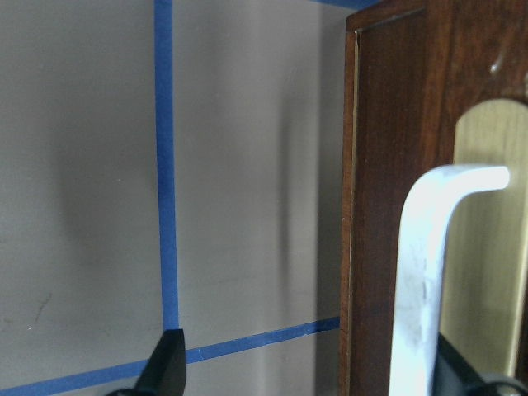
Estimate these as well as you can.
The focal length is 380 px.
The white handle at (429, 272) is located 64 millimeters from the end effector's fingertips.
